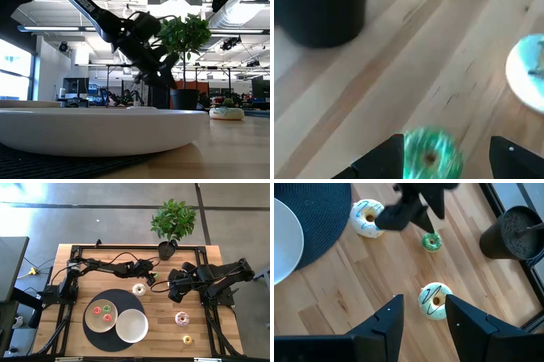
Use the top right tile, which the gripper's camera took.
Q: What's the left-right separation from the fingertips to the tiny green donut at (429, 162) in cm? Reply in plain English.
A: That's 1.0 centimetres left.
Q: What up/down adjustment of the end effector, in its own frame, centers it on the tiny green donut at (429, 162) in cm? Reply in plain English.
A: Around 4.2 centimetres down, I think.
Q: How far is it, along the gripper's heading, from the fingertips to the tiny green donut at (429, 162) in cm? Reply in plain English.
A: Something like 5.6 centimetres.
